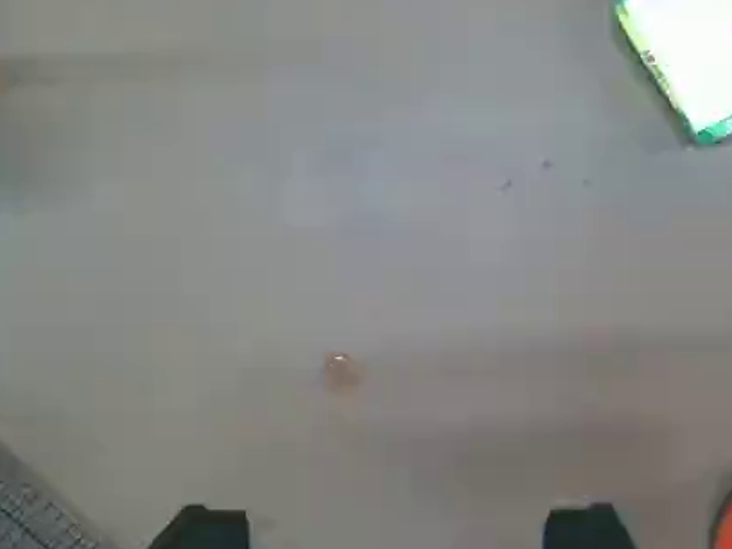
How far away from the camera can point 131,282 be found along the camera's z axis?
0.59m

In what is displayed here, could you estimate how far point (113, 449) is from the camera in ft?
1.98

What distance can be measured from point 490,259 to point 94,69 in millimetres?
350

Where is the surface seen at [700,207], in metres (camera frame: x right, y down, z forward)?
(0.260, -0.053, 0.516)

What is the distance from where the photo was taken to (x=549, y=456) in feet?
1.79

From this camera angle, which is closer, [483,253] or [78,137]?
[483,253]

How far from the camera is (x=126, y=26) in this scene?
1.892 ft

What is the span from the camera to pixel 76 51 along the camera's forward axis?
1.917 feet

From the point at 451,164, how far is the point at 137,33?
0.27m

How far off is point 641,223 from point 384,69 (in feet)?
0.77

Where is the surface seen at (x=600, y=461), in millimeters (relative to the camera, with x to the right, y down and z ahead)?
(189, 152, 538)

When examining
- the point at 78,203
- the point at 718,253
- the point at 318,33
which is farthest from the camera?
the point at 78,203

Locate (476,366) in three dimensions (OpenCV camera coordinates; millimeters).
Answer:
(89, 74, 550)

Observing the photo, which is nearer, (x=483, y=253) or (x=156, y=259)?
(x=483, y=253)

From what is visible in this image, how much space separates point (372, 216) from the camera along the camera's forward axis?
0.56 metres

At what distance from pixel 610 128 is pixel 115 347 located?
1.432ft

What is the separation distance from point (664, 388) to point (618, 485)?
0.288ft

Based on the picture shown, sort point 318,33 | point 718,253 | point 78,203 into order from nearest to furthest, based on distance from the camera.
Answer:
point 718,253, point 318,33, point 78,203

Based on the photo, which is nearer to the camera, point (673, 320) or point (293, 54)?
point (673, 320)

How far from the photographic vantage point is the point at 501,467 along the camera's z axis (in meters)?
0.55

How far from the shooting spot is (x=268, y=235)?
0.57 m

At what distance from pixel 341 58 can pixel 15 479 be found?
448 mm

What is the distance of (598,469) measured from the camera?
1.768 ft
